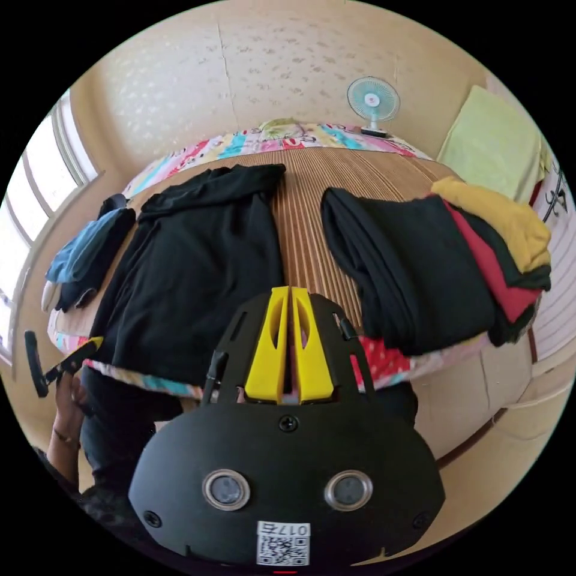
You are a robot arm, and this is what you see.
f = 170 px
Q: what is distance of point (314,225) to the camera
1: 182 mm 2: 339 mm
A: 2
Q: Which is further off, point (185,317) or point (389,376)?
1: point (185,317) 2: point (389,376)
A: 1
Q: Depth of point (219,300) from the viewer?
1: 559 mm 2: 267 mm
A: 2
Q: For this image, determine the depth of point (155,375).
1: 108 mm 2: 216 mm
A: 2
